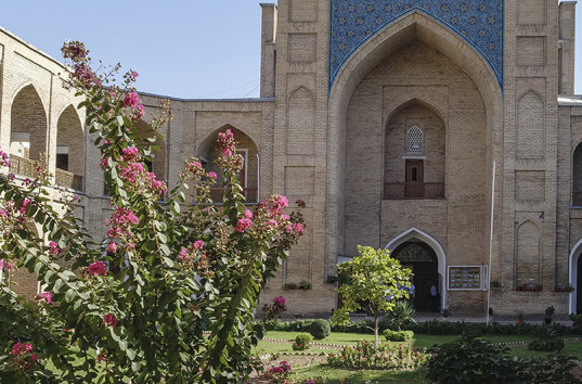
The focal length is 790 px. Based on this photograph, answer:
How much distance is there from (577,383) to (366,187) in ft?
54.7

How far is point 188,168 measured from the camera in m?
4.26

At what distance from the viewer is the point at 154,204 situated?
3.97 meters

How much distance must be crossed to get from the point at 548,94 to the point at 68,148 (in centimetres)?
1348

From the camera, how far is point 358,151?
2455cm

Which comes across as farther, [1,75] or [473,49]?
[473,49]

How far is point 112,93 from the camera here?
4.26 metres

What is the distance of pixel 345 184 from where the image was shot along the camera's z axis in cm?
2447

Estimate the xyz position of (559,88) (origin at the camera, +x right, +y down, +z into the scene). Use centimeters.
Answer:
(949, -366, 2729)

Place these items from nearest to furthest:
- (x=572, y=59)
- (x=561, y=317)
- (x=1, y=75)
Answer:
(x=1, y=75), (x=561, y=317), (x=572, y=59)

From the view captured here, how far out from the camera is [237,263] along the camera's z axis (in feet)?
13.4

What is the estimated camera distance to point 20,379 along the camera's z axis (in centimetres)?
371

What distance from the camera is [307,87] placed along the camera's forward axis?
23.2 metres

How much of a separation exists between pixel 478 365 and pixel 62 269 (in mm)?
5468

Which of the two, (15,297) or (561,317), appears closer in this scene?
(15,297)

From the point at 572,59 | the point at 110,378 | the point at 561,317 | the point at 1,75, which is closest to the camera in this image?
the point at 110,378

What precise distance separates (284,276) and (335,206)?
245 centimetres

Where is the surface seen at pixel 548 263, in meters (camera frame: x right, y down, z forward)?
(7.25, 2.00, 21.83)

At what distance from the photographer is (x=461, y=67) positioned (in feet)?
78.5

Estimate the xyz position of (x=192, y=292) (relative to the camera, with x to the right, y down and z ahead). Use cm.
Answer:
(-49, 50, 399)

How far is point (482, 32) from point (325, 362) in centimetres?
1346

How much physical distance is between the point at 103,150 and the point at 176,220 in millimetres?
542

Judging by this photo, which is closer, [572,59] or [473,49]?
[473,49]
